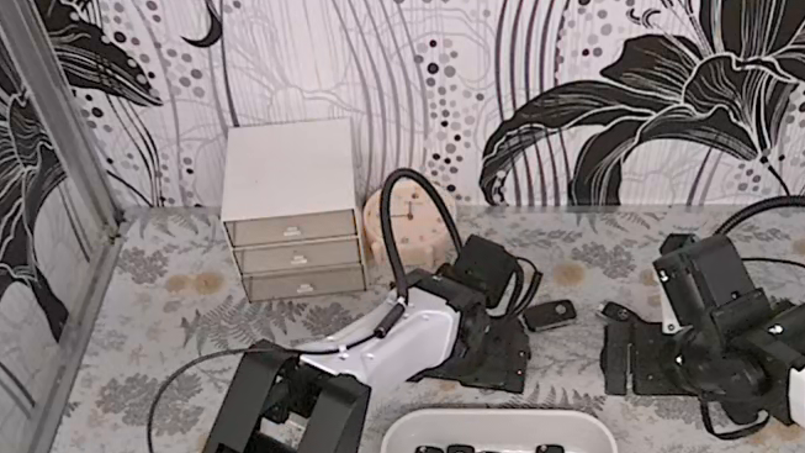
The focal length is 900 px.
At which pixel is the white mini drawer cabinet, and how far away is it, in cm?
(287, 188), 105.3 cm
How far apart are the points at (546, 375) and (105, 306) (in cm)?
56.4
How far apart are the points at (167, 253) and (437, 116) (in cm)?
40.3
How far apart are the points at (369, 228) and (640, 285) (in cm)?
35.8
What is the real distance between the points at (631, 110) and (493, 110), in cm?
17.6
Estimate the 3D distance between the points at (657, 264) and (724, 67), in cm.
48.6
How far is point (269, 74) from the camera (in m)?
1.105
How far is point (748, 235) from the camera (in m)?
1.204
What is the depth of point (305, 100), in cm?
114.0
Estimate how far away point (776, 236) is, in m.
1.203
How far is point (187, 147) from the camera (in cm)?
119.0
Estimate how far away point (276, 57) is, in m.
1.089
